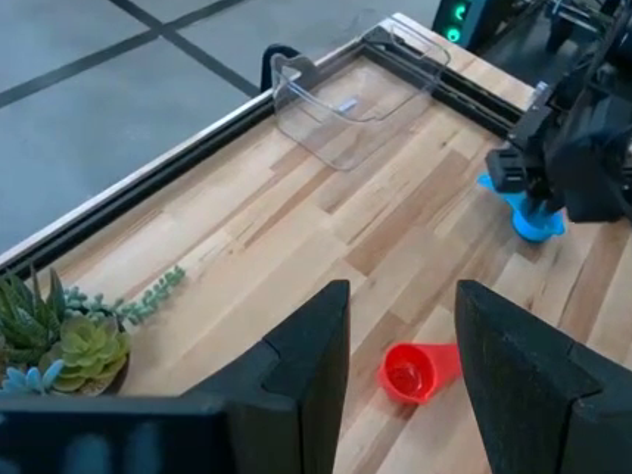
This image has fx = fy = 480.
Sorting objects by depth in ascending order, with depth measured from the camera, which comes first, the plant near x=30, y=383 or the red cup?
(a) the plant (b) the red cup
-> (a)
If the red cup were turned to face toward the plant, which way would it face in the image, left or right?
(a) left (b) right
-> (a)
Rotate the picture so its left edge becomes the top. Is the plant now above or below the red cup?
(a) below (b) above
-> (b)
